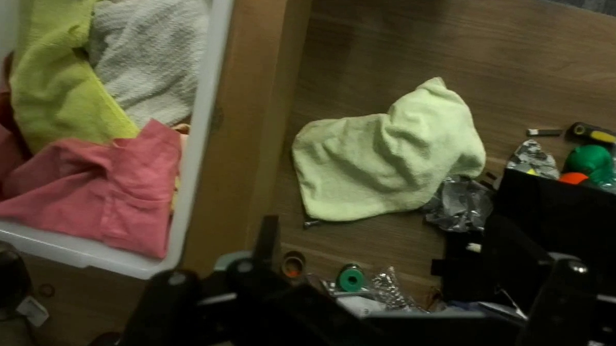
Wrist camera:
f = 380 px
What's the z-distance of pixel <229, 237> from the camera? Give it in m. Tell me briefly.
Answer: The camera sees pixel <229, 237> at a depth of 0.481 m.
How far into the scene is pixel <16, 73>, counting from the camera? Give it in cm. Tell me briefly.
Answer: In this image, the depth of pixel <16, 73> is roughly 37.7 cm.
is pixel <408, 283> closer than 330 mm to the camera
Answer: No
